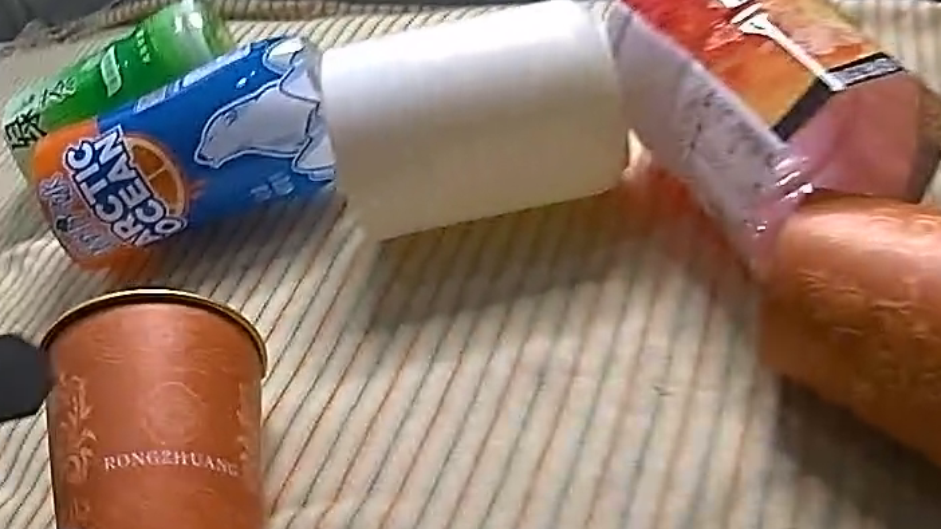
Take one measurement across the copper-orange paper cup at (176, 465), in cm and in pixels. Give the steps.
Actual span ≈ 5.6 cm
Opposite edges: (53, 473), (261, 461)
Apparent span = √((261 − 53)² + (473 − 461)²) = 208 px
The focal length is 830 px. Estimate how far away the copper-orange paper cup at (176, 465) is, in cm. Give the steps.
Depth = focal length × actual span / apparent span = 830 × 5.6 / 208 = 22.3 cm
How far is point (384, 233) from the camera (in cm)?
28.8
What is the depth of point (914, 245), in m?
0.163
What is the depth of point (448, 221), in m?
0.285
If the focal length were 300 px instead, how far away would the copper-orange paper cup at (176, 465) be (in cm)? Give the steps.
Depth = focal length × actual span / apparent span = 300 × 5.6 / 208 = 8.1 cm
